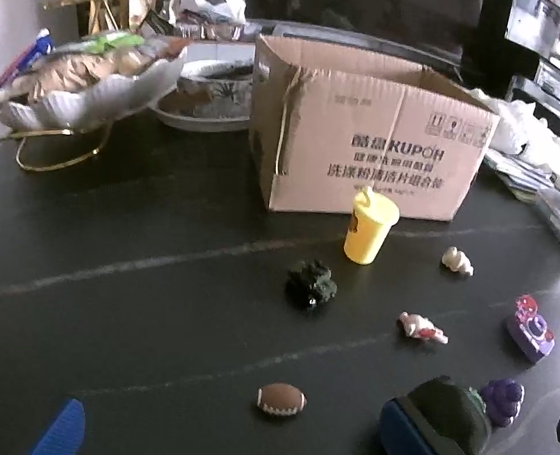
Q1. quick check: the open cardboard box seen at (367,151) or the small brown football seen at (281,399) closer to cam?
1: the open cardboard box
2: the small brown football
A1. 2

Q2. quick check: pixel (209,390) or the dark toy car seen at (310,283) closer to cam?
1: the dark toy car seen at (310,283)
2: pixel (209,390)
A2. 2

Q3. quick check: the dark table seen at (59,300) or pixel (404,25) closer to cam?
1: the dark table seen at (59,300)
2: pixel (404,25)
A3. 1

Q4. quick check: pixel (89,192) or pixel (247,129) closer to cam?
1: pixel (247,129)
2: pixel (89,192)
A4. 2

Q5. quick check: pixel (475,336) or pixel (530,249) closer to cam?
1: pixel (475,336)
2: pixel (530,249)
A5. 1

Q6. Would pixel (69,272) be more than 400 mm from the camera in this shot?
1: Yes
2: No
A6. 2

